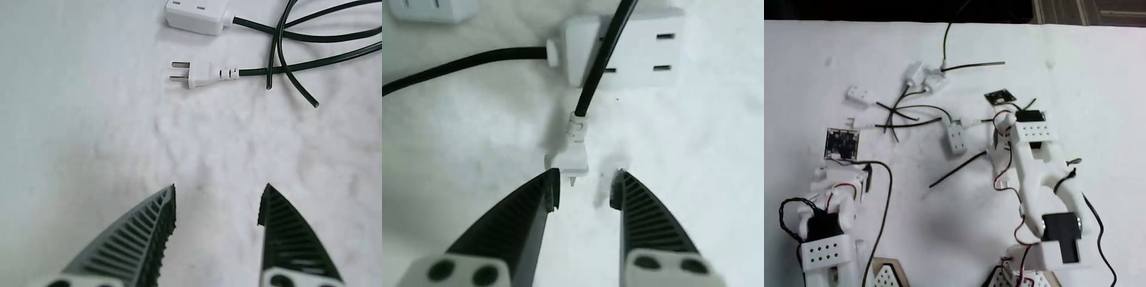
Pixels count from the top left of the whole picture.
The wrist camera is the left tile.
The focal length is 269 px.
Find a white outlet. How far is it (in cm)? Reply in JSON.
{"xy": [197, 15], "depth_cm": 21.2}
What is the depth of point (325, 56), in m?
0.197
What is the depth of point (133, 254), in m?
0.086
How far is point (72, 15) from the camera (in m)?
0.273
